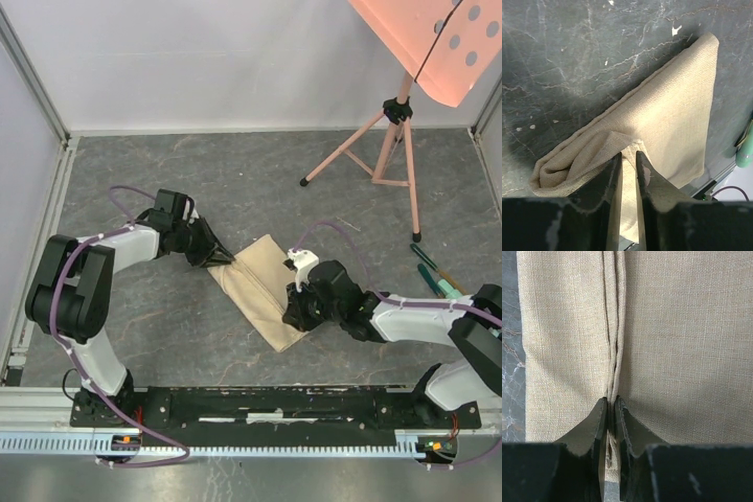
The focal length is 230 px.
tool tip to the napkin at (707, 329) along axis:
18 millimetres.
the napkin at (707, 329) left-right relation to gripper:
Right.
